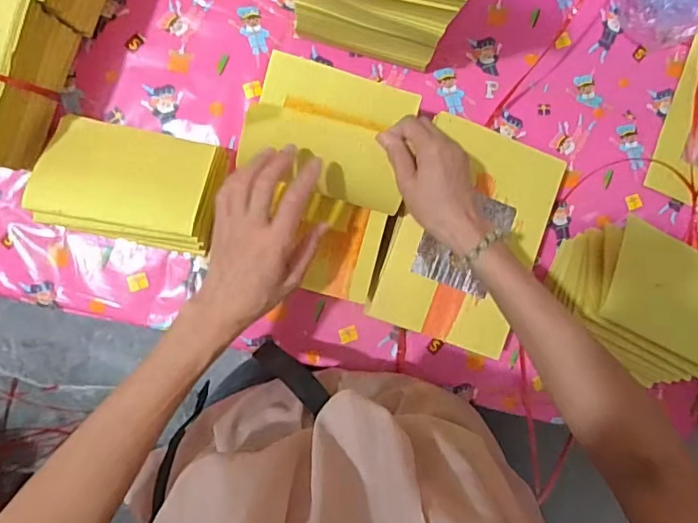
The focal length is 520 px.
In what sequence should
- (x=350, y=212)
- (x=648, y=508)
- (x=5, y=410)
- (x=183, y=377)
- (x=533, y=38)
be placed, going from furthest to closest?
(x=5, y=410), (x=533, y=38), (x=350, y=212), (x=183, y=377), (x=648, y=508)

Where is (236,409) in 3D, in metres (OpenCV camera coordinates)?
(-0.101, 0.132, 0.507)

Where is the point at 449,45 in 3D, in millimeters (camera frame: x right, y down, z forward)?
(128, -273, 616)

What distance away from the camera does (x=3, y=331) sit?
1.341 m

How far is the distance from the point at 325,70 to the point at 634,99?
41.3 cm

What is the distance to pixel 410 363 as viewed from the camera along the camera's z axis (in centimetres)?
64.1

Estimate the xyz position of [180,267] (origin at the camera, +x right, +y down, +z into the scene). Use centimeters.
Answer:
(-19.2, 0.3, 61.8)

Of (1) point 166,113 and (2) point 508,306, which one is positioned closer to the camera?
(2) point 508,306

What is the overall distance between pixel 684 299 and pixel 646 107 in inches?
10.47

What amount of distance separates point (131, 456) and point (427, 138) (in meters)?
0.332

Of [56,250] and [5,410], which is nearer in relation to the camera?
[56,250]

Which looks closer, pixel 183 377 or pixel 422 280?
pixel 183 377

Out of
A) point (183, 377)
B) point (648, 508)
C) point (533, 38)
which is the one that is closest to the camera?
point (648, 508)

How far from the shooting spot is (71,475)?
375mm

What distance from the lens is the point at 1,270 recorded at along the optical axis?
602 mm

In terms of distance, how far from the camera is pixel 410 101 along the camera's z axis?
1.735 ft

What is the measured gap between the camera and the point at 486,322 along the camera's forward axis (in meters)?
0.564

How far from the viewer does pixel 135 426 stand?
1.315ft

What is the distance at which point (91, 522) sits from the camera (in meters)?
0.378

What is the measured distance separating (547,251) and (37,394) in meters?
1.277

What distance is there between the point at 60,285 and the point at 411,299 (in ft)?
1.278

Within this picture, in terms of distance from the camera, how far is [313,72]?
51.7 centimetres

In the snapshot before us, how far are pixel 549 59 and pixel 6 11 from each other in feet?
1.908
